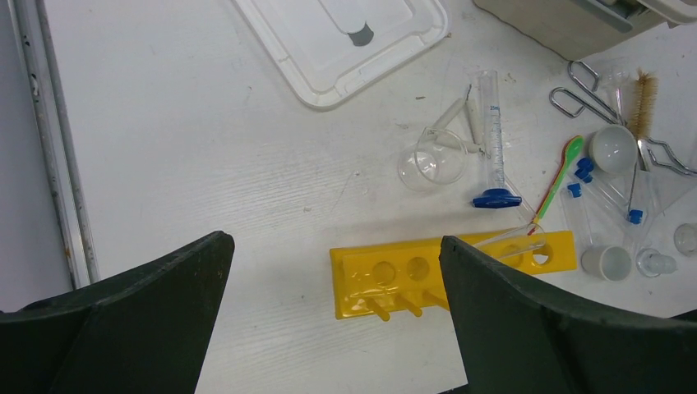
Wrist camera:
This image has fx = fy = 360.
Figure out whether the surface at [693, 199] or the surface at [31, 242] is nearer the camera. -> surface at [31, 242]
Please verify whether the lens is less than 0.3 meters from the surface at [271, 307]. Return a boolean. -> false
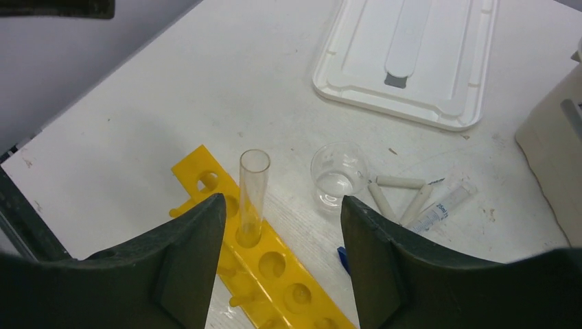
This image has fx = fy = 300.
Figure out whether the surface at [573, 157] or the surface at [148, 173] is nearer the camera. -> surface at [573, 157]
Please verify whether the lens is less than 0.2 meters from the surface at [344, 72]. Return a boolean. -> false
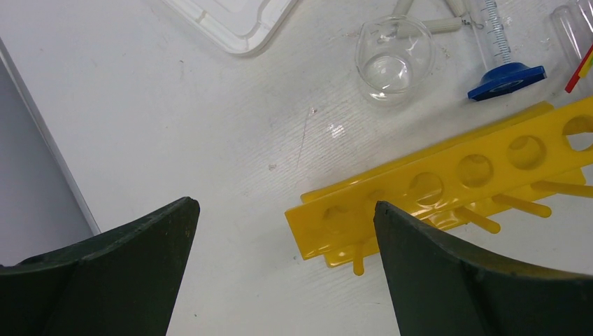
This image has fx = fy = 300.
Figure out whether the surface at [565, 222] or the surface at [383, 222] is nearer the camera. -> surface at [383, 222]
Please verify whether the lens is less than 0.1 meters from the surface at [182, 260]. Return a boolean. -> false
